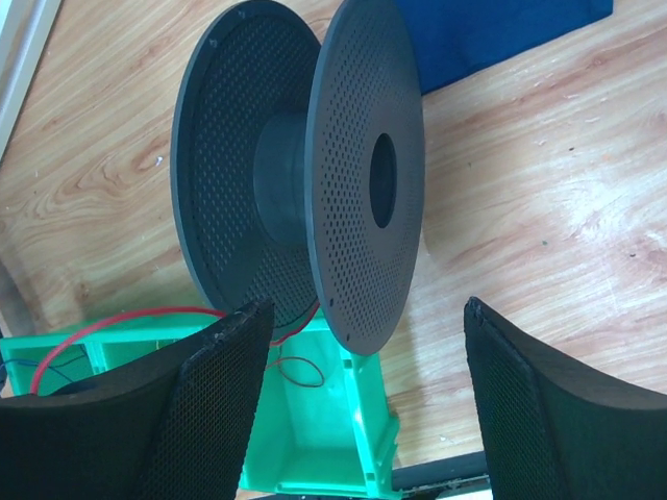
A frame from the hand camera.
forward distance from fingertips along the gripper's pointing direction to the spool at pixel x=267, y=103 (inches): 5.4
left or right from the fingertips to the spool at pixel x=267, y=103: left
